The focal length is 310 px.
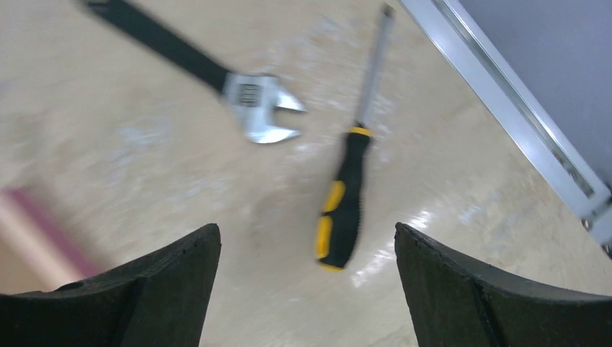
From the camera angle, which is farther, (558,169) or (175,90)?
(558,169)

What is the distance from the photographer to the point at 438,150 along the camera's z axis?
0.794 ft

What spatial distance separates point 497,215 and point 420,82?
12.0 centimetres

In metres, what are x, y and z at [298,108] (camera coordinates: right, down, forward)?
(-0.010, -0.050, 0.229)

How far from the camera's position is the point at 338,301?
0.240 metres

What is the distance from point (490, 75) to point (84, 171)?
333 millimetres

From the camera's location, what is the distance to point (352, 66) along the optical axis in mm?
240

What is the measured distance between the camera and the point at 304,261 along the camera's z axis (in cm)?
23.9

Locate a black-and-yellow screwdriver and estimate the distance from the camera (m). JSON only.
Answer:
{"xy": [339, 217], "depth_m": 0.213}

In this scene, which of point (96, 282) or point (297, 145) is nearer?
point (96, 282)

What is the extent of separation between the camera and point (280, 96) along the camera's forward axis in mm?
227

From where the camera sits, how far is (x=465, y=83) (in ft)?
0.796

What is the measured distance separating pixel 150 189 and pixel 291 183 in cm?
10.6

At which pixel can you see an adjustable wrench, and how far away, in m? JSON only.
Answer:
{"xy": [249, 94], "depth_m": 0.228}

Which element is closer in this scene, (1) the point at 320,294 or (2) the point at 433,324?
(2) the point at 433,324

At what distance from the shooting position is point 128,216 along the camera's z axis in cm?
23.5

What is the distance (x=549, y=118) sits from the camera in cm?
26.8

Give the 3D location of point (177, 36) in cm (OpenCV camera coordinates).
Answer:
(-9.9, -10.4, 22.9)

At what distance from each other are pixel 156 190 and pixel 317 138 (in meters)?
0.128
